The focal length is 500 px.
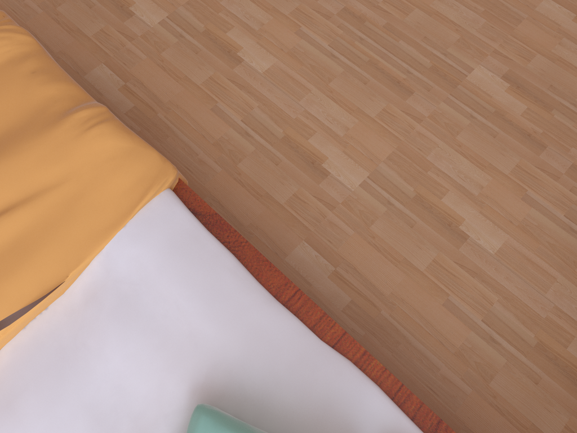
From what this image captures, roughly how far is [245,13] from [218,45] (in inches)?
5.9

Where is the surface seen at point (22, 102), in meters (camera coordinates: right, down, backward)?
(-0.55, -0.24, -1.04)

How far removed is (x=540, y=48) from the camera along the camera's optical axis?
59.1 inches

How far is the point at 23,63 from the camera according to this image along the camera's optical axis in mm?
1083

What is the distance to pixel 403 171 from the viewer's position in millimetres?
1336

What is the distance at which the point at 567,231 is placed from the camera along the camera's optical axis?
1268mm

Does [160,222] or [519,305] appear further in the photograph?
[519,305]

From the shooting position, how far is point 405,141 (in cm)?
137

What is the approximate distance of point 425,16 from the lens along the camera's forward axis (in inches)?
61.1

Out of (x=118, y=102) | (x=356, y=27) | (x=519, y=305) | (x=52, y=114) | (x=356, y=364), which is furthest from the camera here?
(x=356, y=27)

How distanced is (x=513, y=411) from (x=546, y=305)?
0.87ft

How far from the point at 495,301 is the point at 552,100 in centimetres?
64

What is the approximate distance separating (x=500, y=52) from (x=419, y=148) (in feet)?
1.42

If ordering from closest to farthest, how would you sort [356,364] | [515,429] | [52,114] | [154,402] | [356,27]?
1. [154,402]
2. [356,364]
3. [52,114]
4. [515,429]
5. [356,27]

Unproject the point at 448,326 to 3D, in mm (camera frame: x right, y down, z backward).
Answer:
(377, 258, -1174)

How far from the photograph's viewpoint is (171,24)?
154 centimetres

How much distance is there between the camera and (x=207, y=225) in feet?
3.19

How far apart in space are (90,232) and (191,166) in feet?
1.52

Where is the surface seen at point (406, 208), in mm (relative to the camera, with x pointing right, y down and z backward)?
(306, -20, -1293)

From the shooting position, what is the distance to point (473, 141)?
1.37 m

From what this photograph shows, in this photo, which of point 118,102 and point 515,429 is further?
point 118,102

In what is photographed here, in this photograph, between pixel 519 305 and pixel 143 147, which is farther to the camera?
pixel 519 305

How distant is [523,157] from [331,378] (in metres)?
0.88
